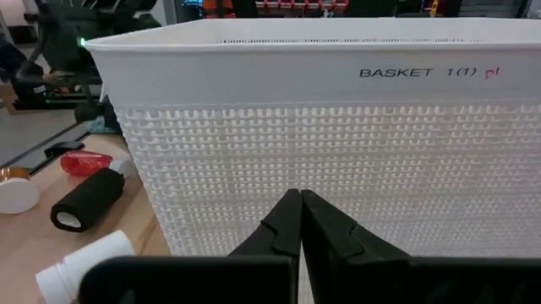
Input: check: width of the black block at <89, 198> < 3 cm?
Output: nope
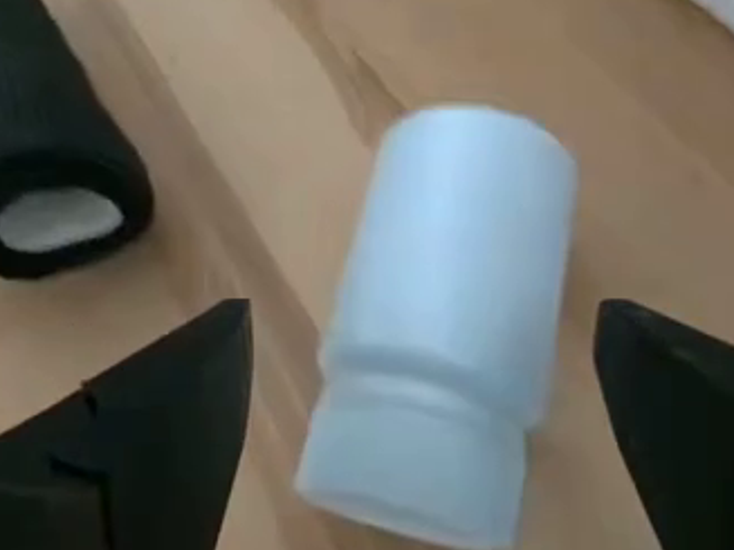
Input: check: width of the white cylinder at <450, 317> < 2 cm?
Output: nope
